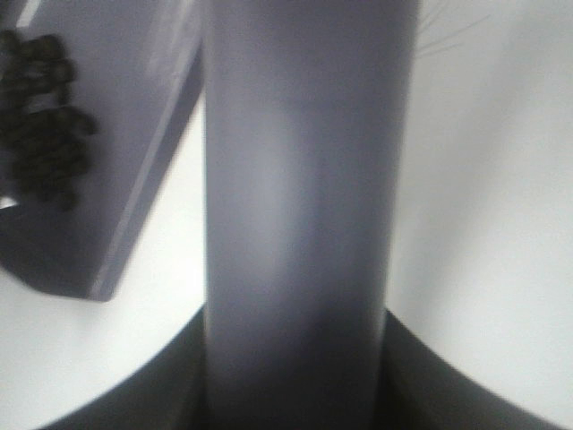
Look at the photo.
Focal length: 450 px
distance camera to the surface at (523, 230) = 20.0 centimetres
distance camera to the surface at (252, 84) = 7.4 centimetres
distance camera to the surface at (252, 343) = 8.2 centimetres
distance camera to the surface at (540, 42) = 17.8 centimetres
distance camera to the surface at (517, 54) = 18.1 centimetres
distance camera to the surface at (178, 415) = 6.3 centimetres
